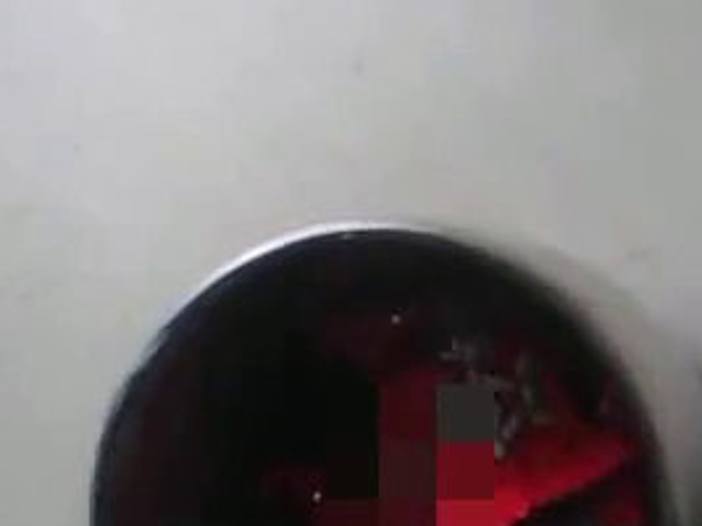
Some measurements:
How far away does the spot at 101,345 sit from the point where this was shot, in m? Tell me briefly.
Looking through the camera, the spot at 101,345 is about 0.237 metres away.

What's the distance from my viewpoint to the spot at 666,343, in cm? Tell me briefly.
From where the picture was taken, the spot at 666,343 is about 20.6 centimetres away.

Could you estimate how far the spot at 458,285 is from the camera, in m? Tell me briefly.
Relative to the camera, the spot at 458,285 sits at a depth of 0.166 metres.

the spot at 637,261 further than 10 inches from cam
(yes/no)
No

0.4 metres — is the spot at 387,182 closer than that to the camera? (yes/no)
Yes

